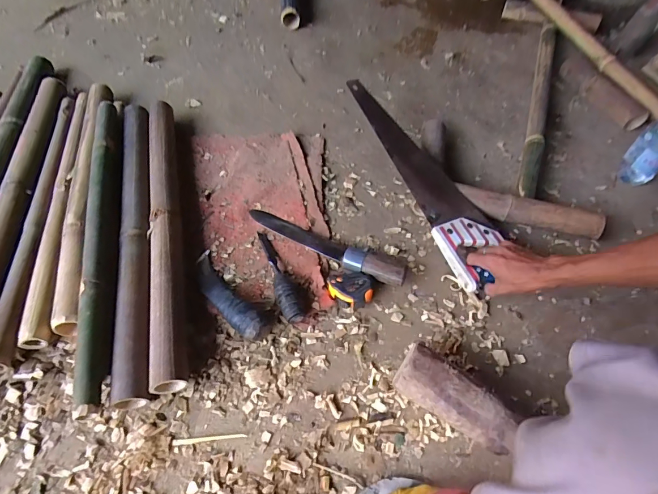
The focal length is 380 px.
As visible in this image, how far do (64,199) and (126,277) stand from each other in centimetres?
23.0

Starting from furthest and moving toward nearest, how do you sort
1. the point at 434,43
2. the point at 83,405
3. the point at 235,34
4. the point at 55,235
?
the point at 235,34 → the point at 434,43 → the point at 55,235 → the point at 83,405

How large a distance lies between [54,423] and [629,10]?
1.54m

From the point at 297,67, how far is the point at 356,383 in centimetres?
83.4

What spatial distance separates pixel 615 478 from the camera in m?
0.13

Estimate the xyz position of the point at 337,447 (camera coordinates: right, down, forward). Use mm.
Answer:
(12, 268, 512)

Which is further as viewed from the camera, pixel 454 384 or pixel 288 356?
pixel 288 356

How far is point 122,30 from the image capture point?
1.15m

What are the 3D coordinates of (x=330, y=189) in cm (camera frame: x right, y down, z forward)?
(0.3, -11.5, 76.7)

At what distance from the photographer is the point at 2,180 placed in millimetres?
709

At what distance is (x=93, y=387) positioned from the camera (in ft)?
1.62

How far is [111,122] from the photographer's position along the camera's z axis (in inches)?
30.87

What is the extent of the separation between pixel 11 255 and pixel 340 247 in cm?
53.4

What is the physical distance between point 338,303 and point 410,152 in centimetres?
32.2

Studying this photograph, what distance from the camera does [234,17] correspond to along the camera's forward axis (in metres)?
1.24

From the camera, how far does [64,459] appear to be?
1.642 ft

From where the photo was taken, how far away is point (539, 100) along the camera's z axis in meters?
0.82

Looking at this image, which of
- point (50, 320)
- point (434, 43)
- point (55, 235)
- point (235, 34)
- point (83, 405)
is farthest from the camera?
point (235, 34)

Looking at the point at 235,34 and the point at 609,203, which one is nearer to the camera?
the point at 609,203

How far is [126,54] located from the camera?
3.532 feet

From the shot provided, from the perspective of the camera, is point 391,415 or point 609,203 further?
point 609,203

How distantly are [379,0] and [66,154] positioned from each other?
1.05 meters

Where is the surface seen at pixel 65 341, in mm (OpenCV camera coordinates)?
(-401, 144, 583)
